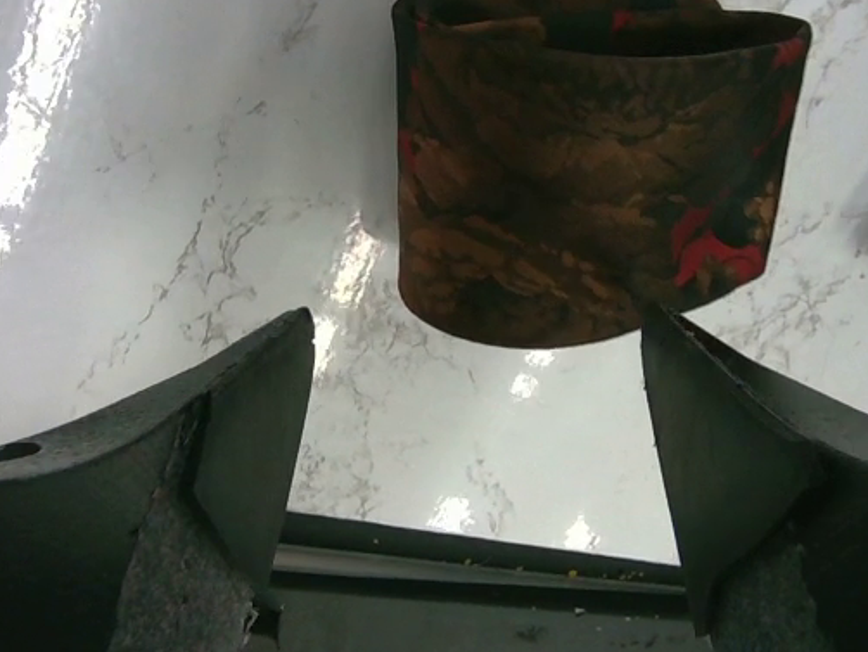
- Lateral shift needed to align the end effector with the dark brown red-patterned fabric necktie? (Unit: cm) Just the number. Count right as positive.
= +2.4
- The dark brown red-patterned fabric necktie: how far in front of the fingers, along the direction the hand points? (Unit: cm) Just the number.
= 2.2
